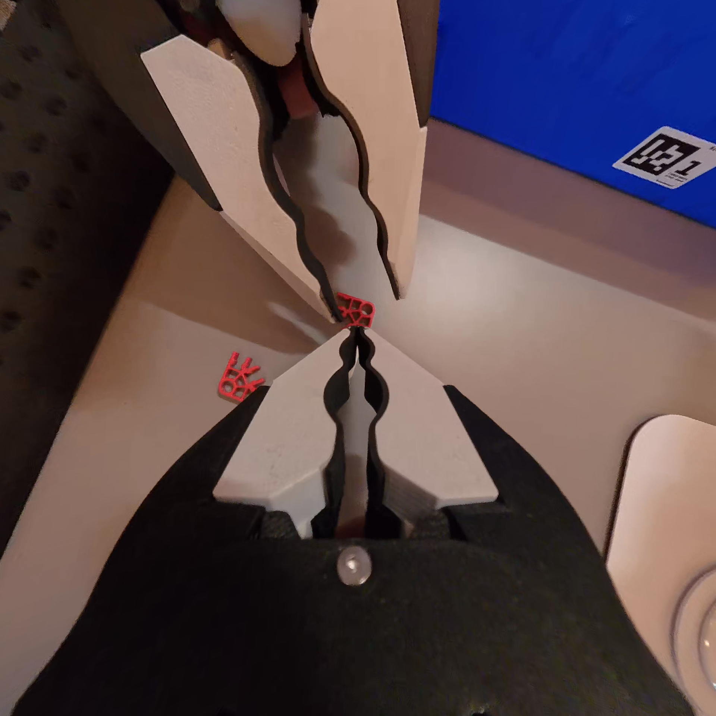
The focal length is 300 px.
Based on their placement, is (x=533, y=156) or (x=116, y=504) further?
(x=533, y=156)

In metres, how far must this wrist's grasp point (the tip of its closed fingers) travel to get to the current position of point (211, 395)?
0.090

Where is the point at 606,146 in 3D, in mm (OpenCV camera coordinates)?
(139, -118, 168)

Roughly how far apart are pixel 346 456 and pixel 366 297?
0.301 ft

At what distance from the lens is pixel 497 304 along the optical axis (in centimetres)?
18.2

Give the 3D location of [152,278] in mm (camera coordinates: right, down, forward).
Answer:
(-115, -45, 169)

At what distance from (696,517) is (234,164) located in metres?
0.294

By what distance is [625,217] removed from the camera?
0.633 ft

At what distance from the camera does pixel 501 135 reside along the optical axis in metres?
0.184

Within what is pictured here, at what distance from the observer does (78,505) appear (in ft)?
0.509

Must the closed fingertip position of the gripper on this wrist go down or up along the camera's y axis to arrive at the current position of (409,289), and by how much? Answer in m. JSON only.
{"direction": "up", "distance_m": 0.026}

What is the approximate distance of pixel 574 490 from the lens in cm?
17.5

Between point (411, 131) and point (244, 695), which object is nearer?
point (244, 695)

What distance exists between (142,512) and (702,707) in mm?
293

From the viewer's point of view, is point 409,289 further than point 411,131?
Yes

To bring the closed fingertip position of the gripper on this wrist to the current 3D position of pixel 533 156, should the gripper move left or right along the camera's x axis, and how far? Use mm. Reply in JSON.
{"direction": "right", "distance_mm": 112}

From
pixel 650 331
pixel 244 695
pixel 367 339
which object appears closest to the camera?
pixel 244 695

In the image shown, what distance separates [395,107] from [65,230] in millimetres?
167

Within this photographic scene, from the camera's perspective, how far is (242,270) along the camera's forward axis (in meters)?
0.173

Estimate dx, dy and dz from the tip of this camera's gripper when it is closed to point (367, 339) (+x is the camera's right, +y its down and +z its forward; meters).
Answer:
(0.003, 0.007, -0.032)

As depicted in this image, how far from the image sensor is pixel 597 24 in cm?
11.9

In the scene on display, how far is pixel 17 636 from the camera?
0.147 meters

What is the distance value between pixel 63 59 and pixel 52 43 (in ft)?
0.033

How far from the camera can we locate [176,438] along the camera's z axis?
162 millimetres

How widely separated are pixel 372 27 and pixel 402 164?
3.3cm

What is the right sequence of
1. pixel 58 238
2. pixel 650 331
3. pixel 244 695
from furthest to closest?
pixel 650 331, pixel 58 238, pixel 244 695

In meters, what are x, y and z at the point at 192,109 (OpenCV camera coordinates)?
(-0.049, -0.074, 0.089)
